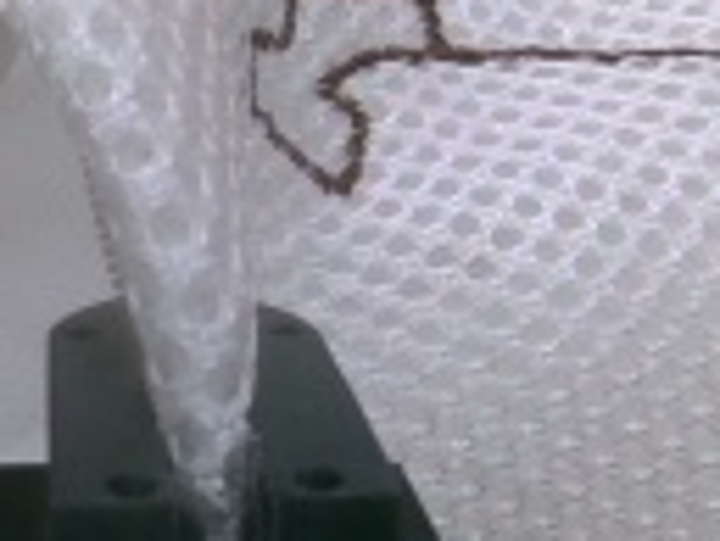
(1) how much farther is pixel (521, 2) compared to pixel (577, 320)
Answer in a sentence.
Solution: It's 1 in farther away.
(2) Pixel (600, 136) from pixel (382, 281), distance? Tell me briefly.
Solution: Around 1 in, point to point.
(3) Tell me the distance from the viewpoint to pixel (549, 225). Tell me briefly.
Solution: Depth: 5 in.
(4) Please report the distance between the lens and pixel (600, 136). Tell me briefly.
Solution: Roughly 6 in from the viewpoint.
(5) Camera-to-pixel (382, 281) range? Tell me briefly.
Solution: Looks like 5 in.
(6) Say the depth of pixel (438, 415). Tell me briefly.
Solution: Roughly 5 in.
(7) Pixel (343, 281) — depth? Tell me briefly.
Solution: Estimated at 5 in.
